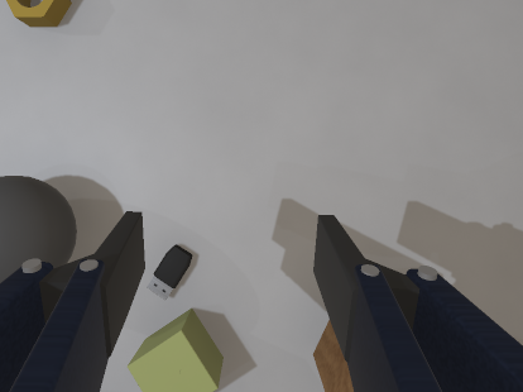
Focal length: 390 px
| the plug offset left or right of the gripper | left by 4 centimeters |
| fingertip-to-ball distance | 12 centimeters |
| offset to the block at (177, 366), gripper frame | left by 3 centimeters, then down by 9 centimeters, then forward by 3 centimeters |
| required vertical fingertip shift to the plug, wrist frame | down by 6 centimeters |
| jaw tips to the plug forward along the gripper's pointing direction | 7 centimeters |
